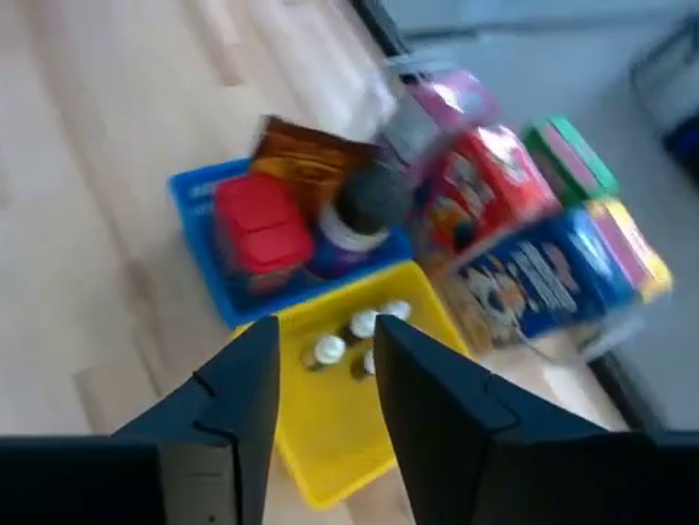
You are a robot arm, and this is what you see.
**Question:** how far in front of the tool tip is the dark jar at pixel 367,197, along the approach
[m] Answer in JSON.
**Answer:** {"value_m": 0.191}

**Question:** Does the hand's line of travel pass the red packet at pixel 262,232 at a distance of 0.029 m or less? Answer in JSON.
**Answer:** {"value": false}

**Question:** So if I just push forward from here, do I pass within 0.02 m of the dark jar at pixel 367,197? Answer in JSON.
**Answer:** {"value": false}

